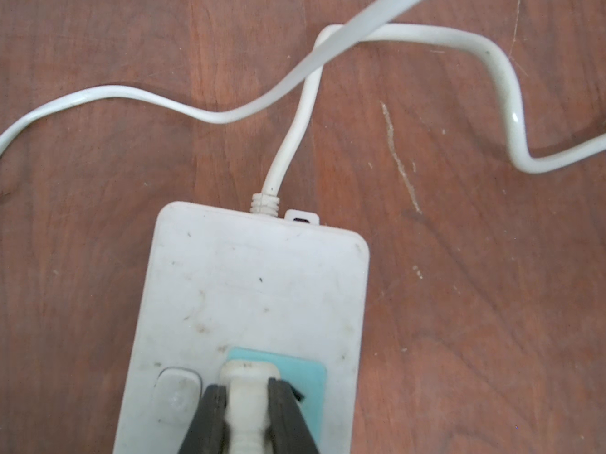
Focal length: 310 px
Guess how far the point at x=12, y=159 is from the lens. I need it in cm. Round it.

about 12 centimeters

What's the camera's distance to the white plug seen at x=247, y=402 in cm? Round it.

about 8 centimeters

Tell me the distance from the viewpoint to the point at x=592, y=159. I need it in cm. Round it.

about 18 centimeters

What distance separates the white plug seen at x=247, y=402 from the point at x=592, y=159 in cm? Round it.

about 20 centimeters

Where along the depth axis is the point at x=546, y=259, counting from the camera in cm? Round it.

about 17 centimeters

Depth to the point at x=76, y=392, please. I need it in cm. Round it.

about 12 centimeters

